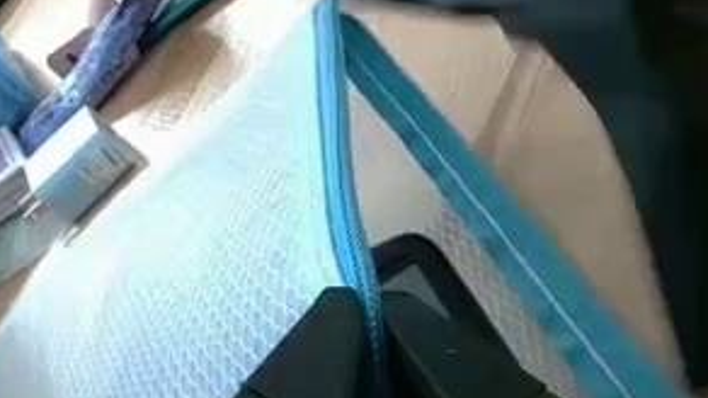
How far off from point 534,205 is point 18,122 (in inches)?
13.19

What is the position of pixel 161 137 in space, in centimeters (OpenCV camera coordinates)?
(-9.5, -3.1, 37.9)

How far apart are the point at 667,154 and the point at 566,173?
9.8cm

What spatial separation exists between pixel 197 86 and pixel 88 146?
0.203 feet

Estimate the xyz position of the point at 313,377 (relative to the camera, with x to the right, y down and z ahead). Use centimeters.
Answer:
(-0.4, 1.7, 7.6)

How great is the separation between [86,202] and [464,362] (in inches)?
12.83

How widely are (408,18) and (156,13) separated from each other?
0.581ft

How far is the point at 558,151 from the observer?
0.819 feet

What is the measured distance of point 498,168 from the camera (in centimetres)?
25.9

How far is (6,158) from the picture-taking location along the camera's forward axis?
0.41m

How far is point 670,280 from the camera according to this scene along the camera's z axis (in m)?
0.15

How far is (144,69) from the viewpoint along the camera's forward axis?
0.43 m

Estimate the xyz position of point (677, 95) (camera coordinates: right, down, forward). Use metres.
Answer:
(0.058, -0.019, 0.146)

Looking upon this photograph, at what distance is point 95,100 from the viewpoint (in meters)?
0.43

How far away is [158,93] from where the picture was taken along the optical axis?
404mm

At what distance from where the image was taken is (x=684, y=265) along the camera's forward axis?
14.9cm

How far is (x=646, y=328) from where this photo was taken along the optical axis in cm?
20.5

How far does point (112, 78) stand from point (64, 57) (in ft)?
0.14
